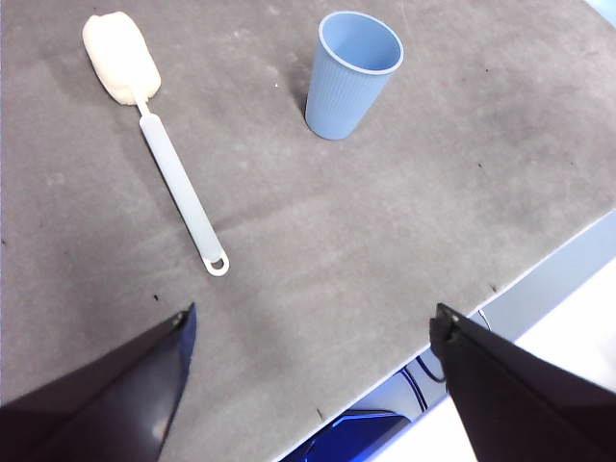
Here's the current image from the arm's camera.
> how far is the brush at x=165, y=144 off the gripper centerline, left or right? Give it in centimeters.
Something like 13.5 centimeters to the left.
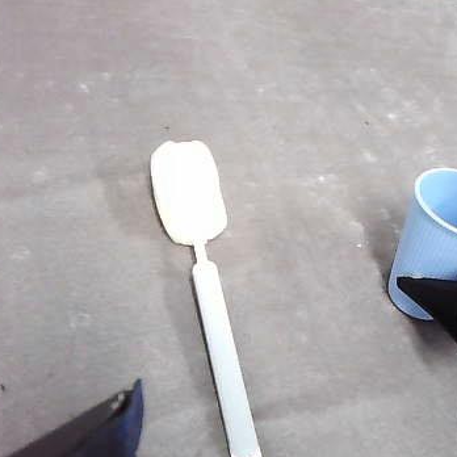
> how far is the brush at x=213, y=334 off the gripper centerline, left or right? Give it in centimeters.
Something like 6.6 centimeters to the left.
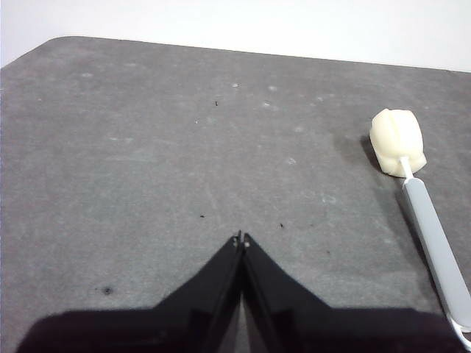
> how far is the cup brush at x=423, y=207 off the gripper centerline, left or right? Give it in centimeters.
Something like 16.9 centimeters to the right.
